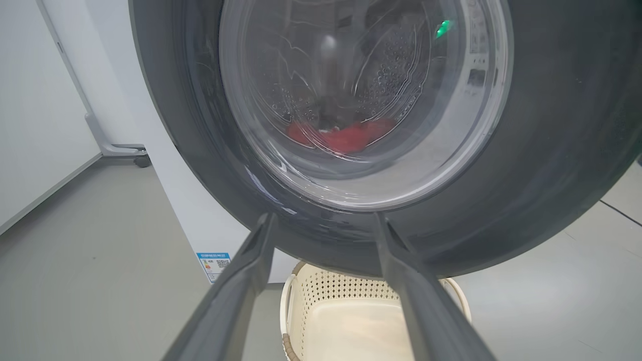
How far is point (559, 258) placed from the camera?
0.633 m

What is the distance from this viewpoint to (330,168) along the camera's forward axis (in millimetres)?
380

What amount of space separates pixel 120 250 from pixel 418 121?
2.582 ft

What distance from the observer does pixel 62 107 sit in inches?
31.36

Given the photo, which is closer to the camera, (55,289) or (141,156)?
(55,289)

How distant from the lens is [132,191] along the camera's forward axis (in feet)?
2.839

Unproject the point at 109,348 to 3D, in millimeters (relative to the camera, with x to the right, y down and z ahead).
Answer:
(-409, 294, 445)

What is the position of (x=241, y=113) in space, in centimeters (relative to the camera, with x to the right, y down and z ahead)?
(-10.9, -10.9, 32.5)

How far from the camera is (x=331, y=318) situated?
0.497 metres

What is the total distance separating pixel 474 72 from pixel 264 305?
1.805 feet

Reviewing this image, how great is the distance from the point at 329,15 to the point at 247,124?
17.4 centimetres

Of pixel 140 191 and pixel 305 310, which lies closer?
pixel 305 310

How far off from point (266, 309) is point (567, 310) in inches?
25.97

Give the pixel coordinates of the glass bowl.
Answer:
(300, 60)

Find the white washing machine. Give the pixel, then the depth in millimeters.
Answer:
(170, 165), 347 millimeters

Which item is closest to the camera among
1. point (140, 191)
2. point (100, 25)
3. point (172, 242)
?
point (100, 25)

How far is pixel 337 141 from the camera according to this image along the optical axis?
0.404m

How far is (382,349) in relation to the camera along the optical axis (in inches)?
17.78

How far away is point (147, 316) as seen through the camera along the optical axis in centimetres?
49.8
